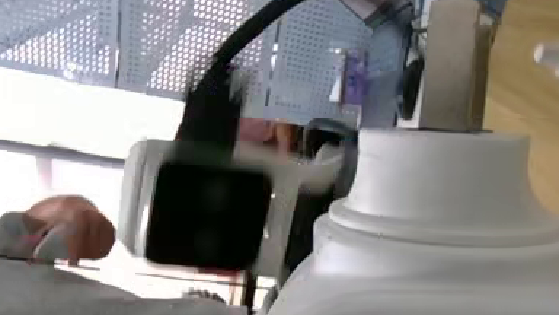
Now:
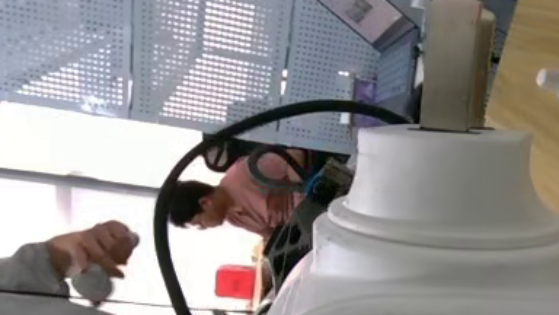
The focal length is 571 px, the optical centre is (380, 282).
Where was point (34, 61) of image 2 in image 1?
[18, 25]
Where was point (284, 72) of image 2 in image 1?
[275, 46]
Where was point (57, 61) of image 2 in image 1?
[42, 26]
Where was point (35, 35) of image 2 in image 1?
out of view
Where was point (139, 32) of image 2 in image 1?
out of view
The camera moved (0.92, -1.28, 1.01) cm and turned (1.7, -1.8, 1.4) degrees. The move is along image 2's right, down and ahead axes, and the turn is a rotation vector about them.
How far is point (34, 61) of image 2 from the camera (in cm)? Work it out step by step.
Match in image 1: (18, 25)
Lens distortion: too large to triangulate
Estimated depth ≈ 126.3 cm
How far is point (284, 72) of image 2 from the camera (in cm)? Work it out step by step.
Match in image 1: (275, 46)
Lens distortion: small
With the camera's turn undone = (275, 46) rotated by (-1.7, 1.8, -1.4) degrees = (289, 69)
Shift in x = 289 - 284 = 5 px, too small to triangulate
Estimated depth ≈ 140.6 cm
